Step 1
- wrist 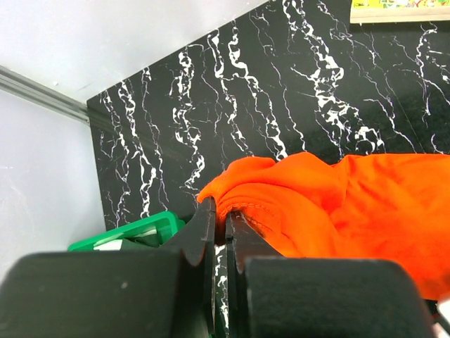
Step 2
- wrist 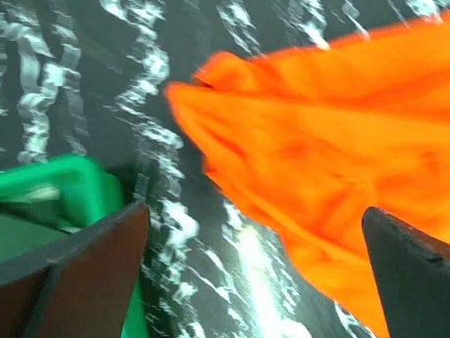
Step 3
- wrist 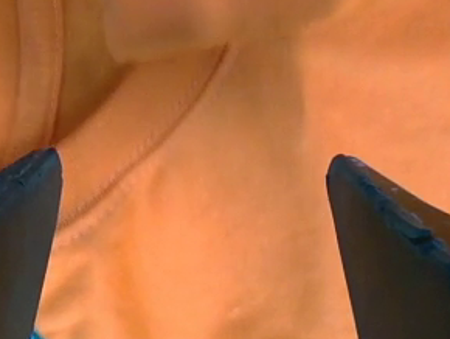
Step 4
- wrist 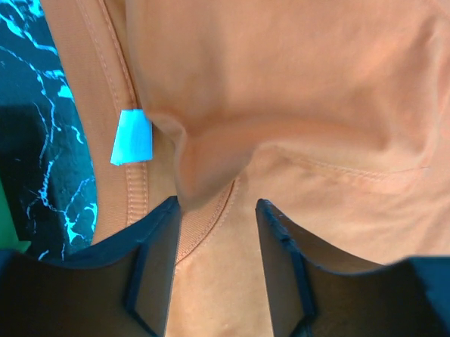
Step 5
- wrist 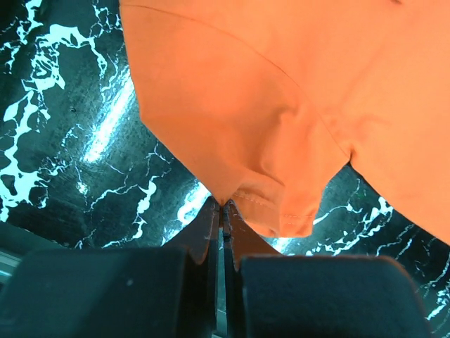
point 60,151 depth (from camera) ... 207 mm
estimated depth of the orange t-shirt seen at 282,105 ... 214 mm
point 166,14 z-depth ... 181 mm
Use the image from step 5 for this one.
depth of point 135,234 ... 232 mm
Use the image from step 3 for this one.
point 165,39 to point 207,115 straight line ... 29 mm
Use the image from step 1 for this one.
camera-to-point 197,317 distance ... 73 mm
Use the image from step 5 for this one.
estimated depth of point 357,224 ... 256 mm
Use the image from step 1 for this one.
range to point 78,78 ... 584 mm
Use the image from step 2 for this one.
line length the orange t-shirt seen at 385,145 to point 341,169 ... 40 mm
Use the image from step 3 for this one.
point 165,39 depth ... 151 mm
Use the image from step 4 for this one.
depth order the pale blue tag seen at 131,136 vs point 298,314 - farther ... the pale blue tag seen at 131,136
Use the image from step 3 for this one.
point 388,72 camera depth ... 173 mm
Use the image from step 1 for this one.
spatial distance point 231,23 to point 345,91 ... 271 mm
